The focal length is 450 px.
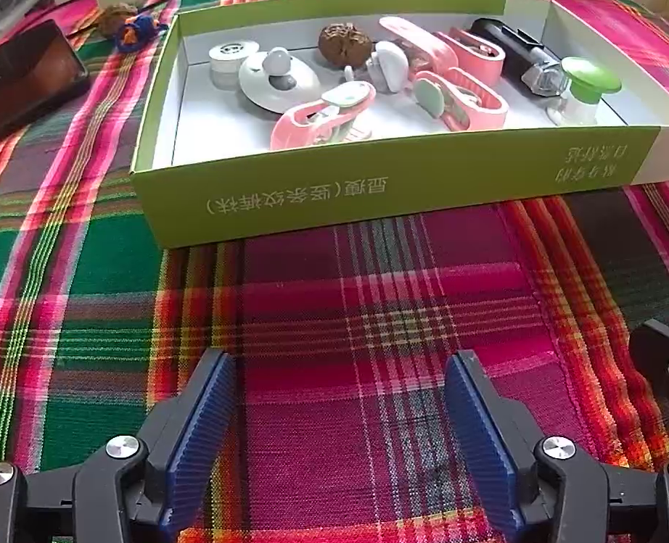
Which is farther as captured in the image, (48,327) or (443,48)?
(443,48)

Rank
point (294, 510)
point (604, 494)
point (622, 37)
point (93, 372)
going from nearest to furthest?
point (604, 494)
point (294, 510)
point (93, 372)
point (622, 37)

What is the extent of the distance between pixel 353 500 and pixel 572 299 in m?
0.098

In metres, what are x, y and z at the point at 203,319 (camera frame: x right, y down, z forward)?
(-0.041, 0.015, 0.137)

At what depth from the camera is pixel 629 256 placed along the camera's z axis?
0.149 metres

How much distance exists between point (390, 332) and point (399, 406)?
2.4 cm

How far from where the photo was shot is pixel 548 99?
210 millimetres

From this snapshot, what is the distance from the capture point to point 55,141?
0.655ft

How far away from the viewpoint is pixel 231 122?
19.5 centimetres

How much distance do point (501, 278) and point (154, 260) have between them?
122mm

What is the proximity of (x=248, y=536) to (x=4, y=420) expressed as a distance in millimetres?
90

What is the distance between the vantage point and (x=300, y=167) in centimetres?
13.2

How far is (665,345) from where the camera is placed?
107mm

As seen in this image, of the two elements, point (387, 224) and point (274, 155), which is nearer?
point (274, 155)

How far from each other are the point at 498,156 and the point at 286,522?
0.431 feet

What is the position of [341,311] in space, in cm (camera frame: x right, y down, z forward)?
(0.2, 1.2, 13.9)

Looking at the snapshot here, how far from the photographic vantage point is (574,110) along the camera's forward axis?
0.189 metres

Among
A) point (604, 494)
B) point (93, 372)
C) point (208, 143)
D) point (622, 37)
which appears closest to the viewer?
point (604, 494)

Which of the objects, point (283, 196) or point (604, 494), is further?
point (283, 196)

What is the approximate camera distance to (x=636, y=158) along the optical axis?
15.6 centimetres

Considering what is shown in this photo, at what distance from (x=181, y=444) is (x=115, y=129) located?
17.7cm

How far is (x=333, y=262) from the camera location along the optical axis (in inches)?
5.91

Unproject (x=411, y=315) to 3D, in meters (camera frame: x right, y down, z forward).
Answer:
(0.024, 0.014, 0.137)
